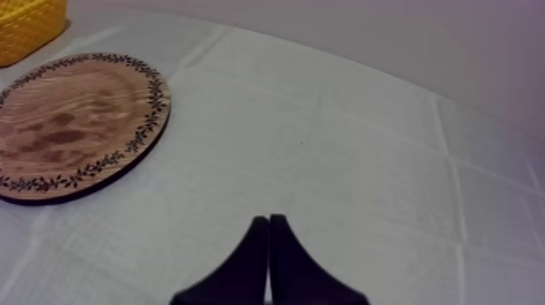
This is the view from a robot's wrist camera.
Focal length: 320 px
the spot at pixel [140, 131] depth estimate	33.8 centimeters
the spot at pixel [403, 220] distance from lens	34.5 centimeters
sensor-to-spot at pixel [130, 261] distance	24.1 centimeters
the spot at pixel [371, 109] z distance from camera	49.5 centimeters
